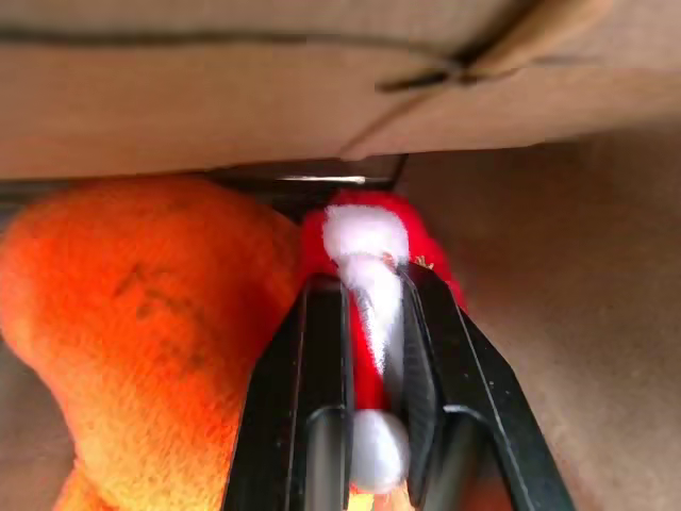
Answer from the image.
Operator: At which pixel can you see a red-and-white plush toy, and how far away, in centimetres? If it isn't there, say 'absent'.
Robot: (367, 228), 9.5 centimetres
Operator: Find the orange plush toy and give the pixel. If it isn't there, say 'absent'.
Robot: (149, 320)
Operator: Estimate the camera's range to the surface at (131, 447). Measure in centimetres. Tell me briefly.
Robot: In camera coordinates, the surface at (131, 447) has a depth of 9.5 centimetres.
